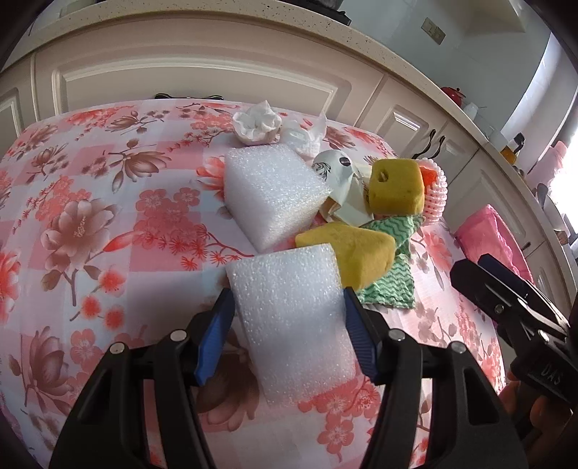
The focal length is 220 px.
Depth-wise, of the spot at pixel (478, 224) and the spot at pixel (284, 288), the nearer is the spot at pixel (284, 288).
Seen from the camera, the spot at pixel (128, 261) lies at a depth of 13.3cm.
Measured in 3D, the distance from the yellow sponge at (350, 252) to the spot at pixel (284, 288) is 6.0cm.
The actual distance between the spot at pixel (224, 98) and the spot at pixel (294, 166) is close to 29.3cm.
The distance separating the spot at pixel (128, 261) and the spot at pixel (214, 63) is roughly 34.9cm.
Comparing how far the yellow sponge at (350, 252) and the spot at pixel (224, 98) are from the camera, the nearer is the yellow sponge at (350, 252).
The spot at pixel (294, 166) appears at a camera distance of 17.2cm.
